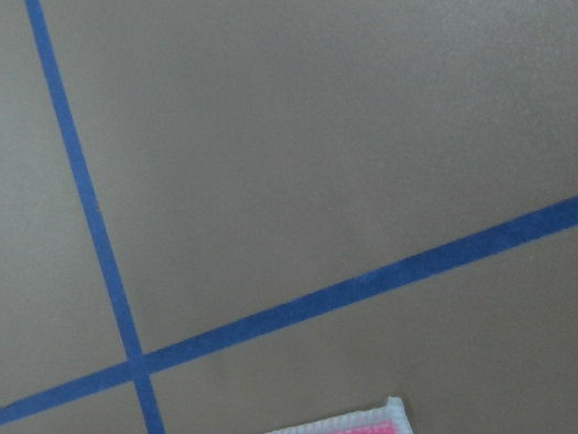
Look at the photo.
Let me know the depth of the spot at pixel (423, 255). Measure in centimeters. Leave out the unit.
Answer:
20.2
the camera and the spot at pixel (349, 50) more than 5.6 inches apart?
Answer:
Yes.
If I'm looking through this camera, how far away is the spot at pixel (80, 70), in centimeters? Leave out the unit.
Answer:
27.9
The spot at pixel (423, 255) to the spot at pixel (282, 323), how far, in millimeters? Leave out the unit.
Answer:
69
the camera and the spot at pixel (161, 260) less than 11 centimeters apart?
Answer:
No.
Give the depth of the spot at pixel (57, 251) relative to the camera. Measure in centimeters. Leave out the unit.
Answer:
27.7
